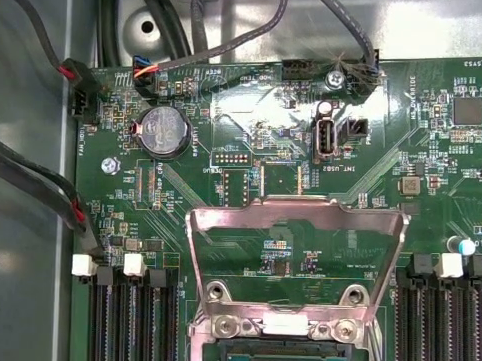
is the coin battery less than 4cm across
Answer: Yes
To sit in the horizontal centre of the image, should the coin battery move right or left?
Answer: Right
